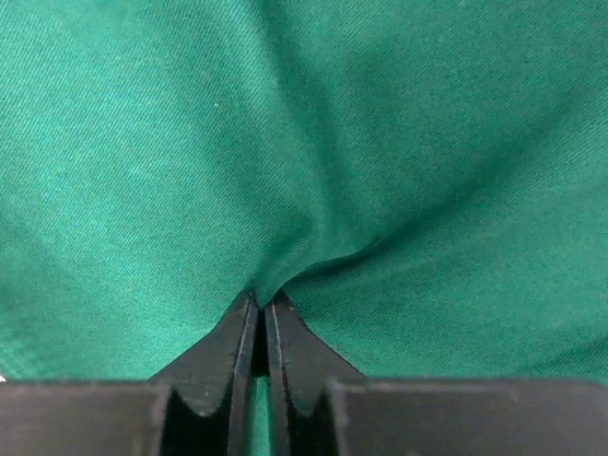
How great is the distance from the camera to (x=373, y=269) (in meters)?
0.14

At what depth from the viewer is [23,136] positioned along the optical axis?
0.399ft

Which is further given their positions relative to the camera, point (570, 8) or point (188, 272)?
point (188, 272)

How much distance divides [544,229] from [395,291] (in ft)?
0.14

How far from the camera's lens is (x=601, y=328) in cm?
15.6

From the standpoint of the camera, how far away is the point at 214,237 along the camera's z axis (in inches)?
5.32

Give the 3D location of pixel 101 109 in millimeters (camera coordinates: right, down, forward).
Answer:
(-50, -29, 120)

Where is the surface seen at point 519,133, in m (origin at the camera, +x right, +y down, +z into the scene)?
(0.053, -0.023, 0.128)

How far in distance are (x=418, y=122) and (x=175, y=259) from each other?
74mm

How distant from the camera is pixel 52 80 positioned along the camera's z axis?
0.382 feet

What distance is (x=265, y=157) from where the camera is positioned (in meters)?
0.13

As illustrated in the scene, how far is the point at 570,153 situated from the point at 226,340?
96 millimetres

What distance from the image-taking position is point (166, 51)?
11.5cm

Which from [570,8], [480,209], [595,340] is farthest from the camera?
[595,340]

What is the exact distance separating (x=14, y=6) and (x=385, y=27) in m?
0.09

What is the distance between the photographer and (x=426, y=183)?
0.13m

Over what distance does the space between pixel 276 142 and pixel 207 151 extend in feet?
0.06

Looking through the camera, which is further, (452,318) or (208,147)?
(452,318)

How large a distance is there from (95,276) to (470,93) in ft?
0.37

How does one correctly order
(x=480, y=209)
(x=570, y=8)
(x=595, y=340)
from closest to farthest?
(x=570, y=8), (x=480, y=209), (x=595, y=340)

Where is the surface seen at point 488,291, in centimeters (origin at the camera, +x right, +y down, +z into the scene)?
(5.3, 1.9, 14.9)

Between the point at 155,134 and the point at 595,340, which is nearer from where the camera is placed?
the point at 155,134

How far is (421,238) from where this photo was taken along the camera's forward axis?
13.8 centimetres
